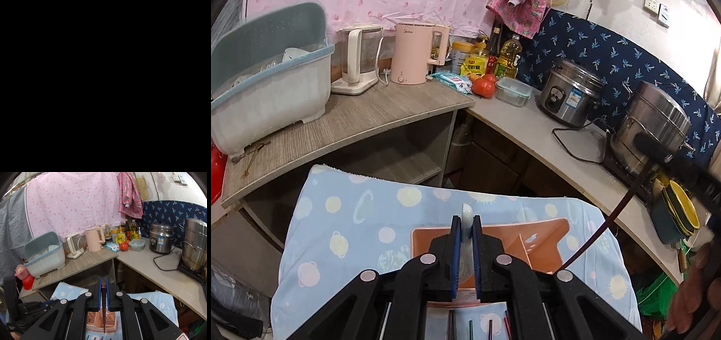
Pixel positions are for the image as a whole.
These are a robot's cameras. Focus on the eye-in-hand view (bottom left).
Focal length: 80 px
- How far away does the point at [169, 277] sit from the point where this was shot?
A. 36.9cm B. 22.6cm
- A
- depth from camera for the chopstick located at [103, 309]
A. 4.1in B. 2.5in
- A
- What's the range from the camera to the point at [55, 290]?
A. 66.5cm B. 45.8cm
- B
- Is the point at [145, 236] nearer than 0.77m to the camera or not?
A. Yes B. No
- B
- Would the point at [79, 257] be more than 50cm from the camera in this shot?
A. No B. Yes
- B
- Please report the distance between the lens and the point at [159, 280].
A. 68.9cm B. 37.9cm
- B
